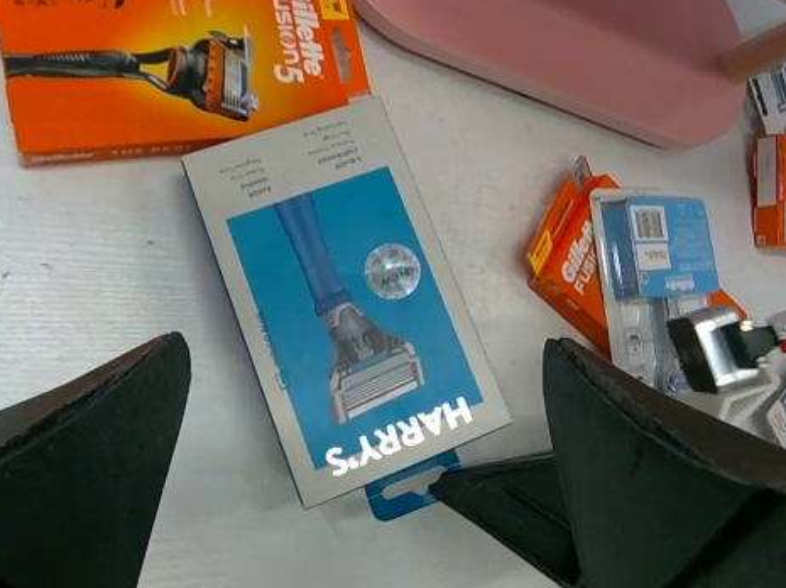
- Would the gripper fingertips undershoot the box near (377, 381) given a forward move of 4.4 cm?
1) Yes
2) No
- 1
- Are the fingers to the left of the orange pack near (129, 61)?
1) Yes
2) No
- 2
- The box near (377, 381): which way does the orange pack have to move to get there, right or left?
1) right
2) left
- 1
